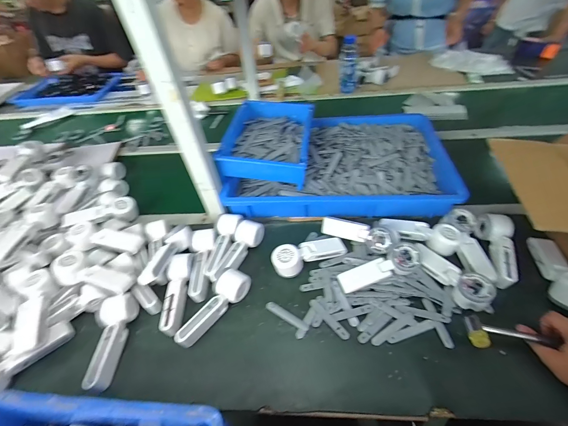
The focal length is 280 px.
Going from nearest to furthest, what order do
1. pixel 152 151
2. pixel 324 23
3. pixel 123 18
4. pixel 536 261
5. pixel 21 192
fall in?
pixel 123 18
pixel 536 261
pixel 21 192
pixel 152 151
pixel 324 23

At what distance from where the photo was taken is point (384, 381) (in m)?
0.485

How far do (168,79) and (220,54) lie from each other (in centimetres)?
114.2

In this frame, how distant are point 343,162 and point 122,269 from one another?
604 mm

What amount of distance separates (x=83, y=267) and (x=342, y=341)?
0.551 metres

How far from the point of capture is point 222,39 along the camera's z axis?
155.2 centimetres

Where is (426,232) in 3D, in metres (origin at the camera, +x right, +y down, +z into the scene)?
(0.318, 0.044, 0.628)

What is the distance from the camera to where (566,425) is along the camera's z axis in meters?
0.441

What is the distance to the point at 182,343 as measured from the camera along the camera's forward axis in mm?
526

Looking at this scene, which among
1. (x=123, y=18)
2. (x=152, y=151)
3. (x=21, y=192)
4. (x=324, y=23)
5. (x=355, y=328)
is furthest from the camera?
(x=324, y=23)

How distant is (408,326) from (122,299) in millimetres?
557

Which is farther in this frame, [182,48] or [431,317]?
[182,48]

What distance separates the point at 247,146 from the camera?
74.0cm

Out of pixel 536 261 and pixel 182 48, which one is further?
pixel 182 48

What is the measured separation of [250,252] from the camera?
67.7 cm

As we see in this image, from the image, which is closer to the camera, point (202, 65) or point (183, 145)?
point (183, 145)

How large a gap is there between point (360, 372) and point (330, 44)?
1.562 meters

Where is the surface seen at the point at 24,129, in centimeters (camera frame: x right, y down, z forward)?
(-110.8, -35.6, 120.3)

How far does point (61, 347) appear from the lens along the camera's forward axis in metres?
0.563

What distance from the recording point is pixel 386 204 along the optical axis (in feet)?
2.137

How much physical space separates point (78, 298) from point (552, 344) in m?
0.884

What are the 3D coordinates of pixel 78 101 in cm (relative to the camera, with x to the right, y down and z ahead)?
(-101.7, -54.9, 139.1)

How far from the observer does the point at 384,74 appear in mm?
1253
